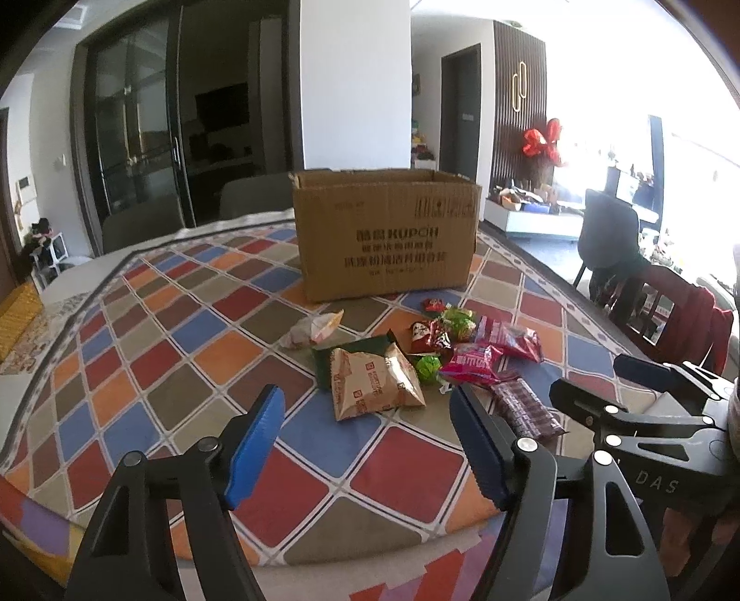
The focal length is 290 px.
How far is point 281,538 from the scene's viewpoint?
5.59 inches

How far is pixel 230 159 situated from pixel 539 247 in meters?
3.593

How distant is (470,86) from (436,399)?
3.433 m

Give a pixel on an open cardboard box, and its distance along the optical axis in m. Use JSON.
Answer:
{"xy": [386, 231], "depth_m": 0.326}

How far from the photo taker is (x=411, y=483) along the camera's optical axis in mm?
180

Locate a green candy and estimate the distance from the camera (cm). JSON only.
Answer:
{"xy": [428, 368], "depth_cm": 24.9}

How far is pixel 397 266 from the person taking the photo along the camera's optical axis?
14.11 inches

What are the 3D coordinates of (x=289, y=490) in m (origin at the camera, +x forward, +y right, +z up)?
(0.176, -0.057, -0.130)

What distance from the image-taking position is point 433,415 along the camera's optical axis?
23.2 centimetres

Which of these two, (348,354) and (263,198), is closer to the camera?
(348,354)

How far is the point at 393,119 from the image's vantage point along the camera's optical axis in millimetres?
1287

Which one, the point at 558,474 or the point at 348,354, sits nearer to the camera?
the point at 558,474

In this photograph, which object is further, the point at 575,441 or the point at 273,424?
the point at 575,441

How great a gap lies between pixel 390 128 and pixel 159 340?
1519 millimetres

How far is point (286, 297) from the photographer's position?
387 millimetres

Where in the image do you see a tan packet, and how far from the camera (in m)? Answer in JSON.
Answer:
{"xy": [375, 384], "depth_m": 0.224}

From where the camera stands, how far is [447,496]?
16.7 cm

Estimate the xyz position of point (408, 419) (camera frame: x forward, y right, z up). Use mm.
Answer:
(231, 36, -89)

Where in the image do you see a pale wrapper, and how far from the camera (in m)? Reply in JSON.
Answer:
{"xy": [312, 328], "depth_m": 0.271}

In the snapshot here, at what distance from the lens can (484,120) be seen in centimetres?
211.0

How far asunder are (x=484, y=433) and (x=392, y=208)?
0.280m
